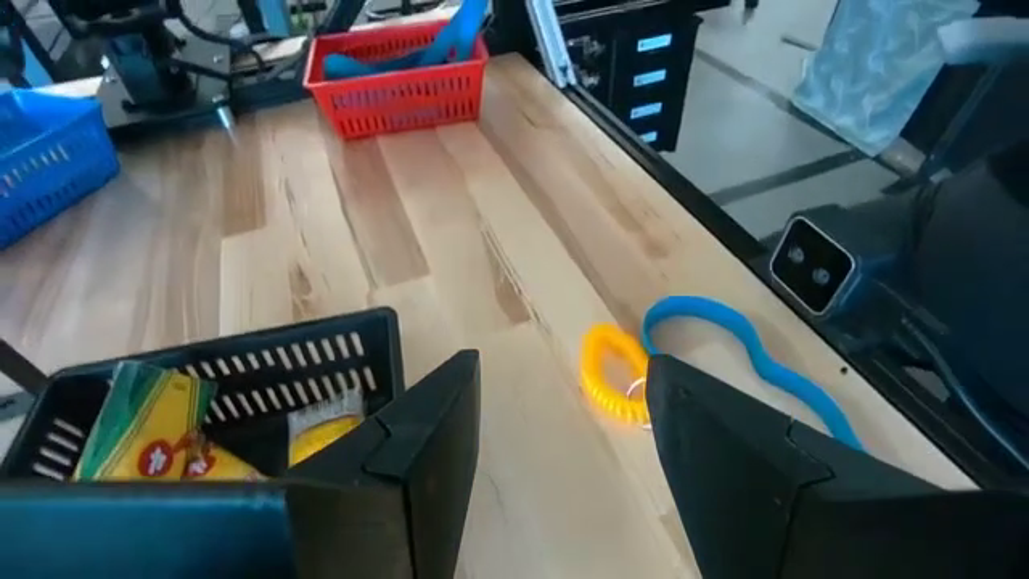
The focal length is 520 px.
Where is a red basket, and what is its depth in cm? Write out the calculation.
Pixel: (420, 97)
Edge pixels: (311, 90), (485, 65)
Span in the image = sqrt((485 - 311)^2 + (90 - 65)^2) = 176 px
Physical span ≈ 14.3 cm
Distance from the camera = focal length * physical span / span in the image = 520 * 14.3 / 176 = 42.2 cm
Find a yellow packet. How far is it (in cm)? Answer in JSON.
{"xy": [158, 399], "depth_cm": 21.0}
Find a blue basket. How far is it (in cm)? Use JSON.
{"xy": [58, 160], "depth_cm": 39.8}
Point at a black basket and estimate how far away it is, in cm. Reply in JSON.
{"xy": [286, 367], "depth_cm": 24.7}
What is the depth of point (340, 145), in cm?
45.8
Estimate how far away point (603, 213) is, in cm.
37.1
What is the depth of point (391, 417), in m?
0.076
